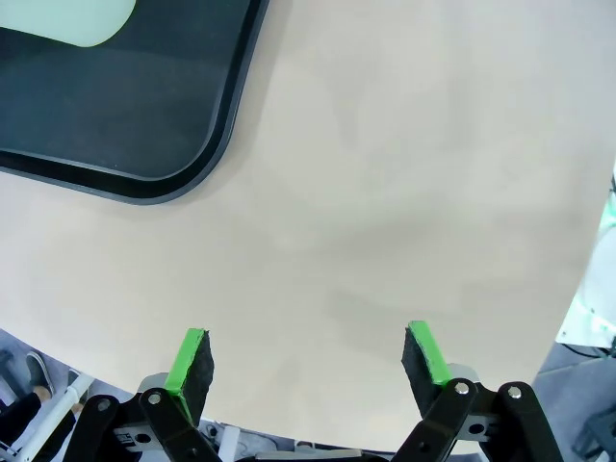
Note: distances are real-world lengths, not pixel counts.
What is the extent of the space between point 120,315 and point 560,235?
341 mm

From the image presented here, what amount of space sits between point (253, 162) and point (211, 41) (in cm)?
8.3

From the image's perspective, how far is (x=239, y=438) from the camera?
3.716ft

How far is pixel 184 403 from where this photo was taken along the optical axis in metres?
0.093

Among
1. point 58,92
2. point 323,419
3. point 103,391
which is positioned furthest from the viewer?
point 103,391

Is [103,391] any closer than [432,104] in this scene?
No

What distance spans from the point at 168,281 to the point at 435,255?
0.182 metres

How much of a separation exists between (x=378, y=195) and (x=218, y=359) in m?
0.161

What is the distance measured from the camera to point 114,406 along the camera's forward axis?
0.083 m

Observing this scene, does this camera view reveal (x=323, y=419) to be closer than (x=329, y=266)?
No

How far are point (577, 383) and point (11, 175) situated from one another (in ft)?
6.526

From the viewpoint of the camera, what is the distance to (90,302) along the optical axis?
0.230 m

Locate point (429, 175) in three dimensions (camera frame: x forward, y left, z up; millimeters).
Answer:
(211, -78, 39)

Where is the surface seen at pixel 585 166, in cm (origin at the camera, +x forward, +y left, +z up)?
(20.8, -22.0, 5.6)

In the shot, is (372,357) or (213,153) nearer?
(213,153)

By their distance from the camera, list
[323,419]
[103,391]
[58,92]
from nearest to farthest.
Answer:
[58,92]
[323,419]
[103,391]

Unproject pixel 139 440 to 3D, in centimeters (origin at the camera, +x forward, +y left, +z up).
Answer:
(8.5, 5.1, -6.2)

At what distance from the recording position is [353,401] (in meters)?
0.248

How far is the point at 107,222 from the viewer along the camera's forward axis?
0.709ft

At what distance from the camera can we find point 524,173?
0.210 meters

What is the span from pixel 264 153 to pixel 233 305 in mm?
102

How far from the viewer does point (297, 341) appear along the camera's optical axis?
9.26 inches

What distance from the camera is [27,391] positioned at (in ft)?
4.200
